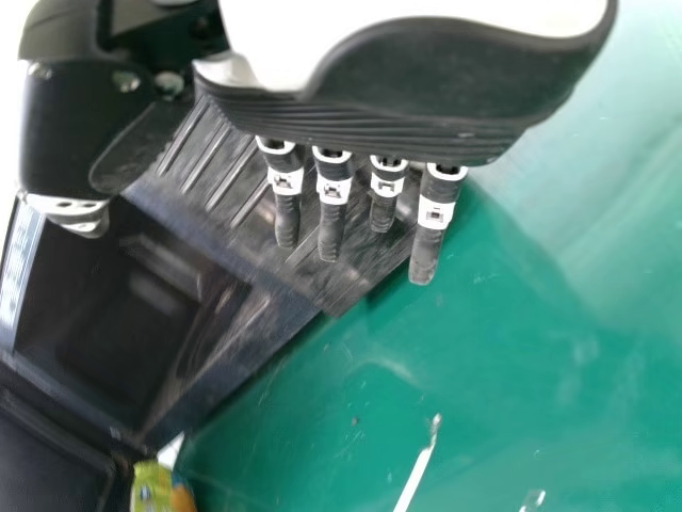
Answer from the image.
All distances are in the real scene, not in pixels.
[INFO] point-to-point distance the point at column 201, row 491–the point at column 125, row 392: 22 centimetres
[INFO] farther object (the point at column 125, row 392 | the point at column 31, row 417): the point at column 125, row 392
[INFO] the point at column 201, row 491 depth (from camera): 29 centimetres
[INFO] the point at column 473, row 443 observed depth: 14 centimetres
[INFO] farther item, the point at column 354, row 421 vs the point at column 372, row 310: the point at column 372, row 310
